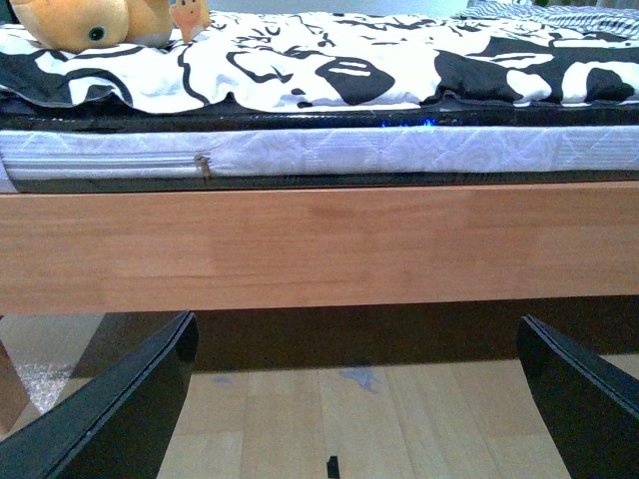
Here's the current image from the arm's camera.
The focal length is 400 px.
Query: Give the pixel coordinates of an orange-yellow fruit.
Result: This photo doesn't show any orange-yellow fruit.
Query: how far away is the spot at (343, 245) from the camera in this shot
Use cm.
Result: 48.7 centimetres.
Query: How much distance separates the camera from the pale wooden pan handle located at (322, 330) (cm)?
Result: I can't find the pale wooden pan handle in this picture.
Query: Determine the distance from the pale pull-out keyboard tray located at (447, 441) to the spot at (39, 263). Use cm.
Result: I can't see the pale pull-out keyboard tray here.
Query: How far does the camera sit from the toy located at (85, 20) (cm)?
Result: Roughly 44.7 centimetres.
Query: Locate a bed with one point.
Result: (319, 244)
